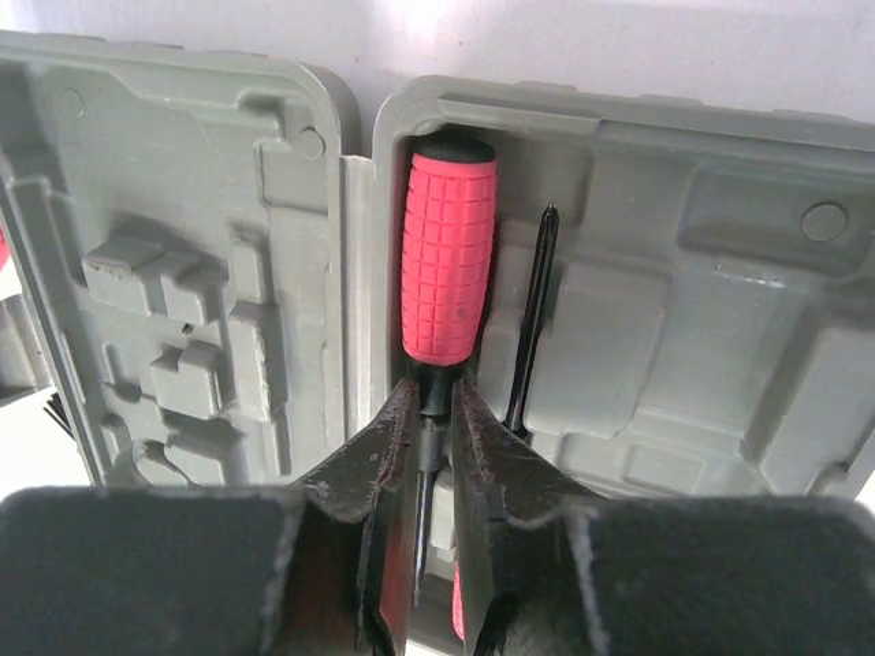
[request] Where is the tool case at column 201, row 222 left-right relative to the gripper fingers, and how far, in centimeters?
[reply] 7.3 cm to the left.
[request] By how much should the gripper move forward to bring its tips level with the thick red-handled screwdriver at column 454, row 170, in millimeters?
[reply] About 21 mm.
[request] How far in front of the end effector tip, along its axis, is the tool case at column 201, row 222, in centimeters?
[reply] About 5.0 cm.
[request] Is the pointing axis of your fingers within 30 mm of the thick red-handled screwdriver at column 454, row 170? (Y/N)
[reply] N.
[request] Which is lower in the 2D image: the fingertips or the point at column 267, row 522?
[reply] The point at column 267, row 522.
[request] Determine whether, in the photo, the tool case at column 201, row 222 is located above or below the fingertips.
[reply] Above.
